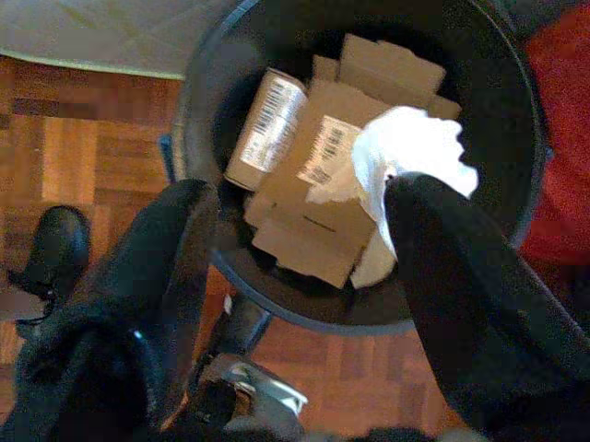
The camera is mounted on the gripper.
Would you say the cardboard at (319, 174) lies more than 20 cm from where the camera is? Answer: yes
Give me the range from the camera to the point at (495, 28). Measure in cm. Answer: 29.1 cm
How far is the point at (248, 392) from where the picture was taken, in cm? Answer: 32.6 cm
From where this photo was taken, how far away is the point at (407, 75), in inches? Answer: 13.9 in
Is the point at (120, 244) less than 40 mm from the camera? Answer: no
